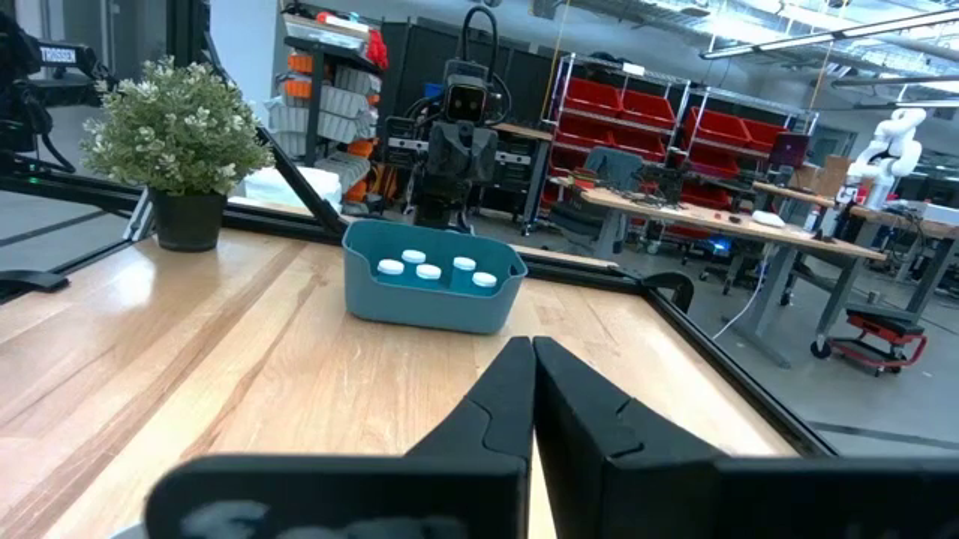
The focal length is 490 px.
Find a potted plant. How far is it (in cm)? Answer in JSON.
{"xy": [171, 142], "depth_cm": 50.9}
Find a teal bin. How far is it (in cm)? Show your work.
Location: (381, 301)
Edges: (345, 266), (517, 290)
Apparent span = √((517 - 345)² + (290 - 266)²) = 174 px
Real span ≈ 18.4 cm
Depth = focal length × real span / apparent span = 490 × 18.4 / 174 = 51.8 cm
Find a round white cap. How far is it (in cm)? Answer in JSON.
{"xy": [484, 279], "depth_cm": 53.8}
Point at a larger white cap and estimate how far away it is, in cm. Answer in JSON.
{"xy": [414, 256], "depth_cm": 55.7}
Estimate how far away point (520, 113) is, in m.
4.651
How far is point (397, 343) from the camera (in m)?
0.491
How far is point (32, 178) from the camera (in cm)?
67.3
